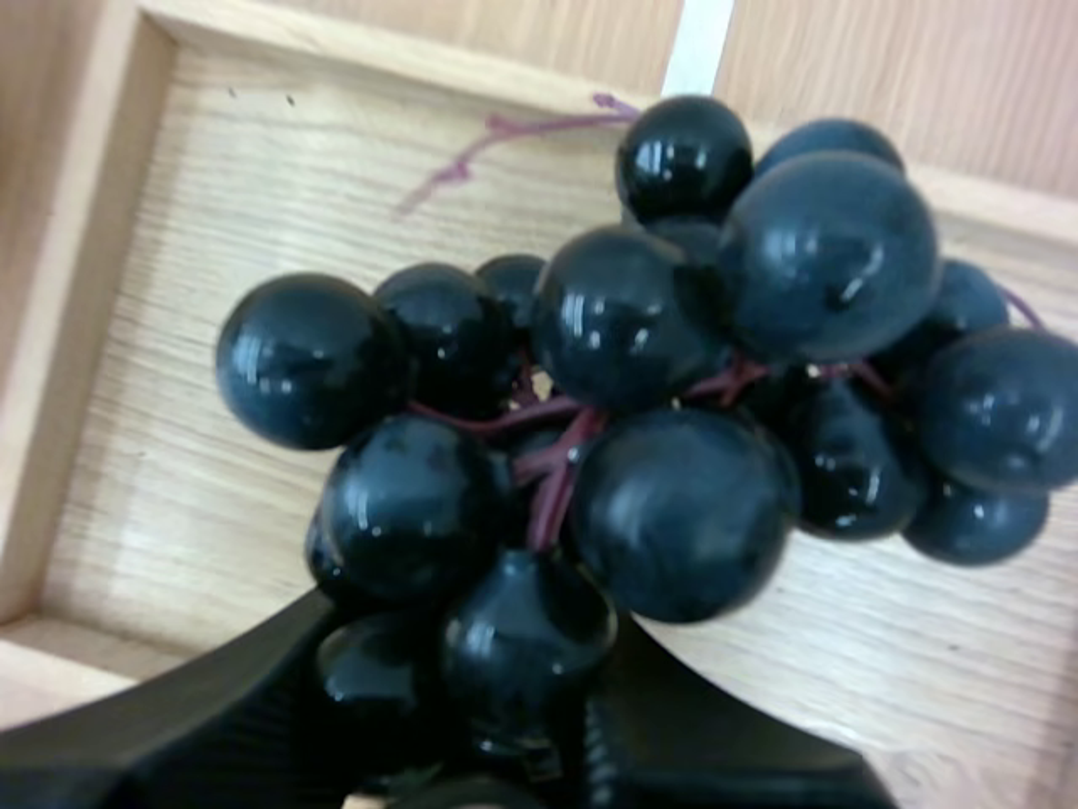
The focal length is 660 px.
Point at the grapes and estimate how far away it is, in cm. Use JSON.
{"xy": [624, 373], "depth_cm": 8.0}
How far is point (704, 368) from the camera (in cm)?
8.2
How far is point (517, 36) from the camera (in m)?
0.163
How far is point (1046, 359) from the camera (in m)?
0.078
